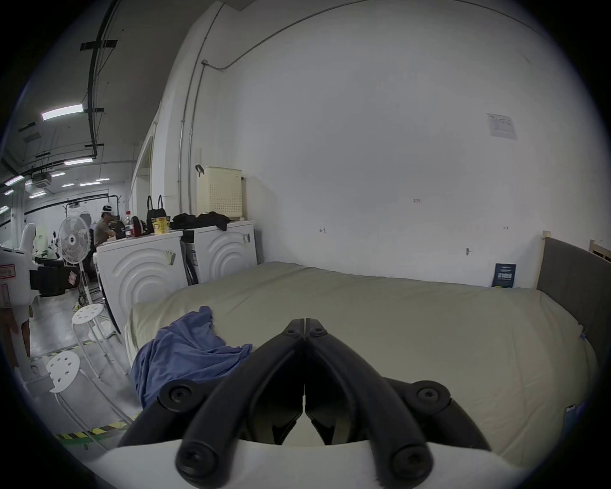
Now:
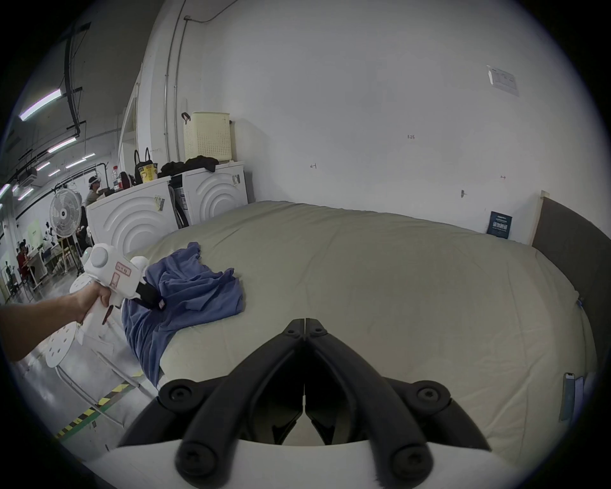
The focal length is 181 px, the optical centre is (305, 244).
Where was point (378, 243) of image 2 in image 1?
[388, 317]
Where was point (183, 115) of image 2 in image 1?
[197, 167]
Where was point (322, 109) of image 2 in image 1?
[332, 174]
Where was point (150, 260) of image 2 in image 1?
[160, 320]
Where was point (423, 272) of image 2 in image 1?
[431, 345]
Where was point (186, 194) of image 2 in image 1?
[197, 251]
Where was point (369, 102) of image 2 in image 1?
[377, 166]
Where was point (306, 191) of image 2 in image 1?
[315, 254]
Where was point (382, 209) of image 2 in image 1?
[390, 272]
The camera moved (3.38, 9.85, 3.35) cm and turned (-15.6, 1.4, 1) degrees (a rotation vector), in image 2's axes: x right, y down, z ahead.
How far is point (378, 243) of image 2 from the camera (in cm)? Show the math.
Same point in image 1: (388, 317)
Lens distortion: too large to triangulate
Depth by eye ≈ 62.8 cm
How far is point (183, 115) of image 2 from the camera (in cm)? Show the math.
Same point in image 1: (197, 167)
Lens distortion: too large to triangulate
Depth by eye ≈ 102.2 cm
